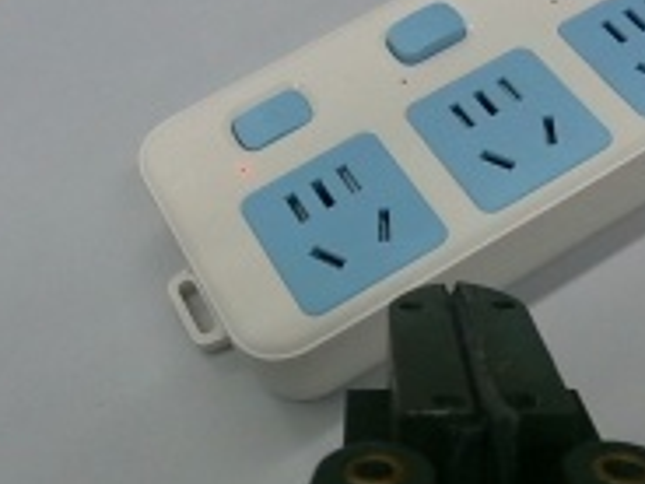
What's the depth to the power strip near (506, 138)? Tell me briefly. The power strip near (506, 138) sits about 6.5 inches away.
How far is the surface at (594, 296) located from the surface at (425, 219)? Tell me briefly. Best guess: 2.0 inches.
Find the depth of the surface at (513, 92). Tell me briefly. Maybe 6.7 inches.
Please report the distance between the lens and the surface at (566, 345). Tell me briefly. Roughly 6.8 inches.
Depth of the surface at (594, 296) from the viewer? Tell me briefly. Roughly 6.9 inches from the viewpoint.
quick check: the surface at (92, 33) or the surface at (159, 327) closer to cam? Tell me briefly. The surface at (159, 327), I think.
What's the z-distance of the surface at (425, 219) from the camera? Tell me briefly. I'd say 6.2 inches.
Tell me how far into the scene the surface at (629, 292) sits, measured from the camera. Tell me briefly. Estimated at 6.9 inches.
